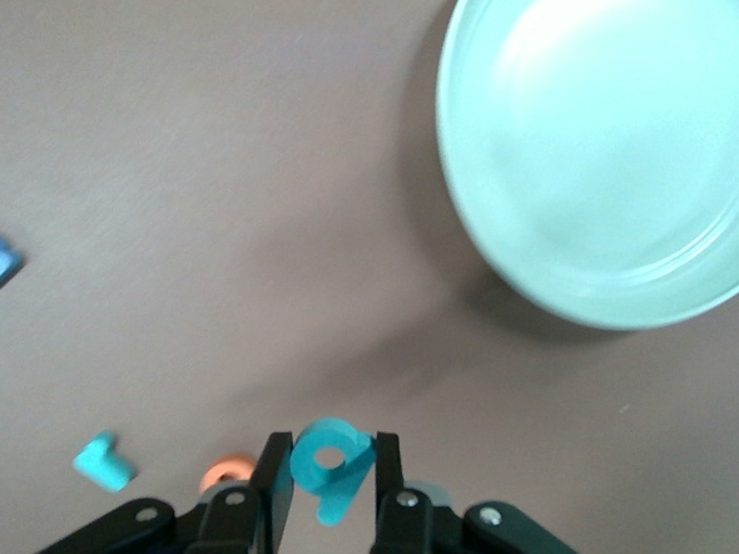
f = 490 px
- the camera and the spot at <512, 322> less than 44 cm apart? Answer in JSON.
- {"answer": true}
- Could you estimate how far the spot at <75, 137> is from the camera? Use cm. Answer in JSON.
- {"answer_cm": 20.5}
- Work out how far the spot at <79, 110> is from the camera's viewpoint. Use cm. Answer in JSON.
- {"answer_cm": 20.4}
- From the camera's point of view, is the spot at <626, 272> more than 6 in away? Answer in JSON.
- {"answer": true}
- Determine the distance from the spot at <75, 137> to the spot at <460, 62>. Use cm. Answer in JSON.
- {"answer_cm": 16.8}
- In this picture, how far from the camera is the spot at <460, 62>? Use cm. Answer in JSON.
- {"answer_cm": 21.0}
